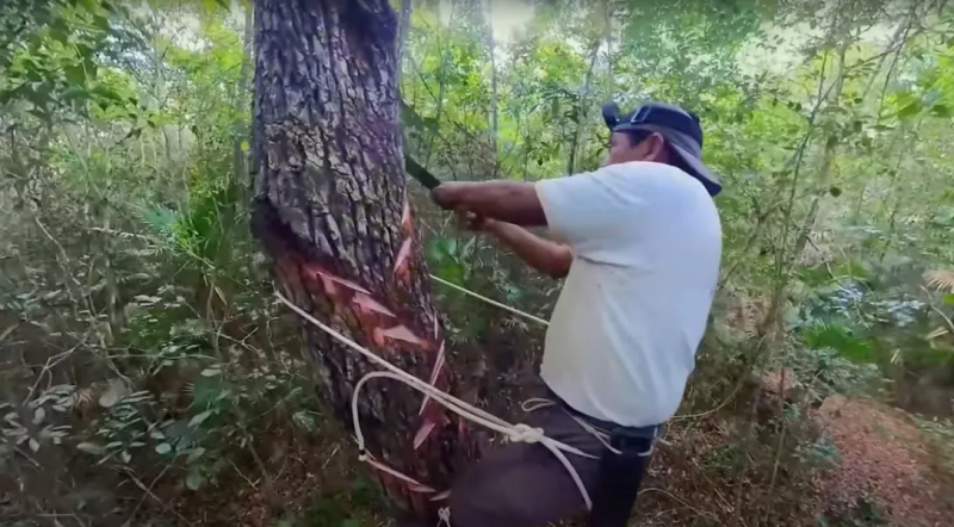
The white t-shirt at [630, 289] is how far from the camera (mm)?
2036 mm.
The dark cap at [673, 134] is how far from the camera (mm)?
2184 mm.
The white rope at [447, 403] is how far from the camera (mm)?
2170 mm.
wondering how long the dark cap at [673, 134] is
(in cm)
31.0 cm.
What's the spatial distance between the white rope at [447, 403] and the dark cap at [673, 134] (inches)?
30.3 in.
